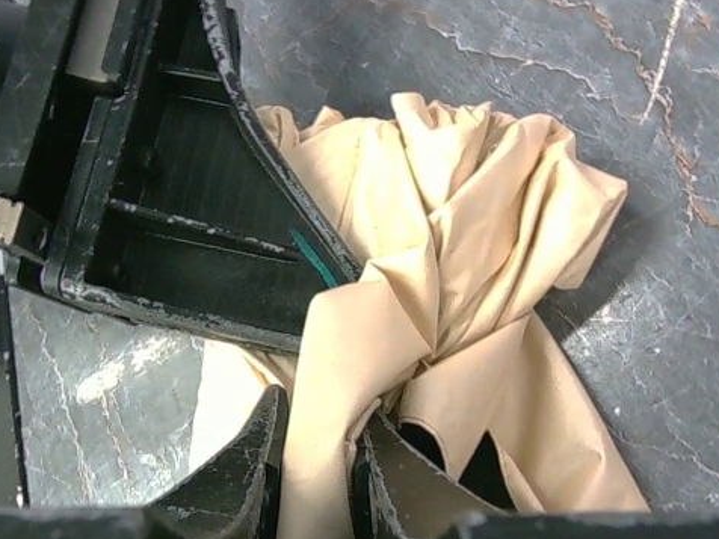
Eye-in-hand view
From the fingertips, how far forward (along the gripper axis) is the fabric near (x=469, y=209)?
1.0 in
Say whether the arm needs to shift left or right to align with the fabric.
right
